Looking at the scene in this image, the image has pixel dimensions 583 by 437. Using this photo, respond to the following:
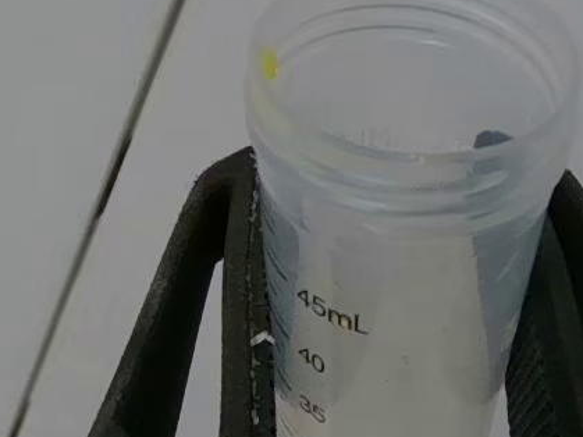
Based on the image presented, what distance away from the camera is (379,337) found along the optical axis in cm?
14.5

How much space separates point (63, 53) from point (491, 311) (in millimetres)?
212

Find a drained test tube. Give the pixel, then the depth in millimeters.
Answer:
[405,258], 135 millimeters

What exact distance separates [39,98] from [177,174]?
5.6 cm

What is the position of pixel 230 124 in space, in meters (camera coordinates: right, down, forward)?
(-0.021, -0.033, 0.315)

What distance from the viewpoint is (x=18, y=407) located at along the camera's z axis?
17.08 inches

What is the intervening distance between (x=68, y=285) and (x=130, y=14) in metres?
0.131

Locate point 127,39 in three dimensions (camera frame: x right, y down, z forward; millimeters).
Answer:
(-55, -60, 304)

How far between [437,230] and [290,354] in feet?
0.129

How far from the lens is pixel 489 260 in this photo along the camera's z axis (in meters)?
0.138

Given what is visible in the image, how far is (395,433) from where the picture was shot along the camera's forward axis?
158 millimetres

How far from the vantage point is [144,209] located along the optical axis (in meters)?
0.345

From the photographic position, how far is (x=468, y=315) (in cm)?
14.4

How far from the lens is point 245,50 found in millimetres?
297

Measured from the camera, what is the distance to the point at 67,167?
34.1 cm
